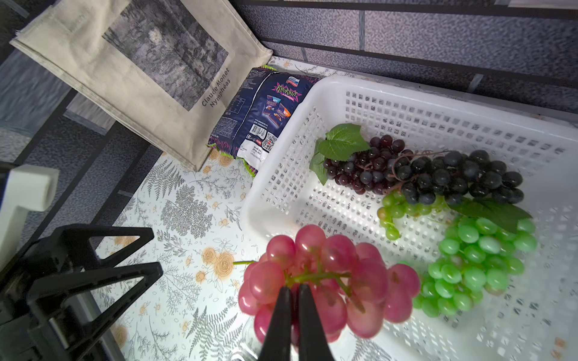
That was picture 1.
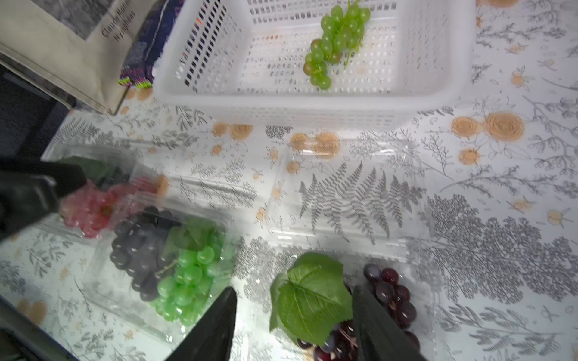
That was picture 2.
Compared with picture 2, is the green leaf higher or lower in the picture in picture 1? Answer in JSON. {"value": "higher"}
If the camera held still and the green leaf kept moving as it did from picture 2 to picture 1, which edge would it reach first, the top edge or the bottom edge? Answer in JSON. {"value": "the top edge"}
